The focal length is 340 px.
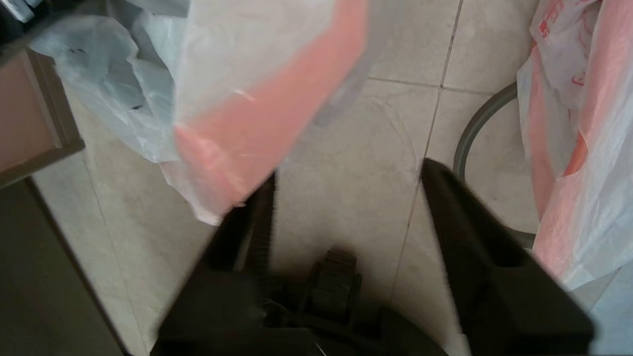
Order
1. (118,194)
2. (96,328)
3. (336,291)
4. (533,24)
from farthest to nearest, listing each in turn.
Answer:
(96,328) > (118,194) > (336,291) > (533,24)

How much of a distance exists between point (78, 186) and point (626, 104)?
0.848m

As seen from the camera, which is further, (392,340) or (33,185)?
(33,185)

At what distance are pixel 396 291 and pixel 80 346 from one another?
880mm

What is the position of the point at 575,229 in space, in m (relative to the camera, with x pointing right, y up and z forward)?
(0.201, -0.040, 0.252)

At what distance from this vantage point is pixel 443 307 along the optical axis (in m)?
0.593

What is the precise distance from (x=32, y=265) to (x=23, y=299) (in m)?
0.081

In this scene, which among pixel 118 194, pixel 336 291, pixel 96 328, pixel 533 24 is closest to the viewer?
pixel 533 24

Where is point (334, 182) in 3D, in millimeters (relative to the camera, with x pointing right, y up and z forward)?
(28, -7, 528)

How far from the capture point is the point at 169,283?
2.483 feet

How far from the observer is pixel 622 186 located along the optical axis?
238 mm

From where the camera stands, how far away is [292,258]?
24.68 inches

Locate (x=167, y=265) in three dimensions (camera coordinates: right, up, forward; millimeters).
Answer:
(-325, -191, 729)

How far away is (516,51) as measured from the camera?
0.386m

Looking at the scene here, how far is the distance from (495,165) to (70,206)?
2.723 feet

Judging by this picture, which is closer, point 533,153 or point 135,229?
point 533,153

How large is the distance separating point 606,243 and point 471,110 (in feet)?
0.726

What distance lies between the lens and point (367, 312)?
644 millimetres

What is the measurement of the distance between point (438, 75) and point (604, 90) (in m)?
0.210

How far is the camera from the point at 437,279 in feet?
1.861

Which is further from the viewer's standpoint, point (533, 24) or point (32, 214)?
point (32, 214)

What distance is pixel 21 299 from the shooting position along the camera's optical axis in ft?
2.516

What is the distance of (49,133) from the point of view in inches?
22.66
